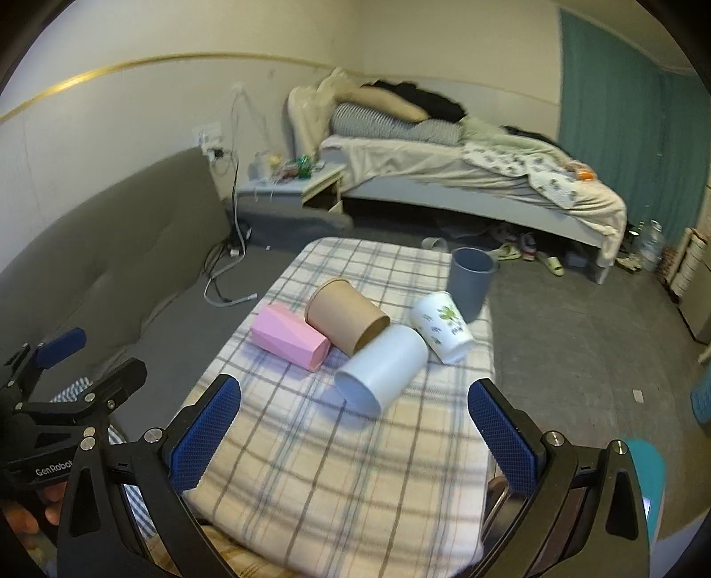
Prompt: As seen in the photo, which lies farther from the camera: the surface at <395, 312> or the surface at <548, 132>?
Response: The surface at <548, 132>

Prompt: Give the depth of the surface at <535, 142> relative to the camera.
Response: 53.5 in

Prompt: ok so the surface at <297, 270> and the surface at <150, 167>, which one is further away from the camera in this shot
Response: The surface at <150, 167>

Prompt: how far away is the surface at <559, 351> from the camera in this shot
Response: 37.2 in

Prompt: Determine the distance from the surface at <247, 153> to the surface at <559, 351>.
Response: 68.8 in

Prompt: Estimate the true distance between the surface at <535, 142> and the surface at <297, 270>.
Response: 74.2 in

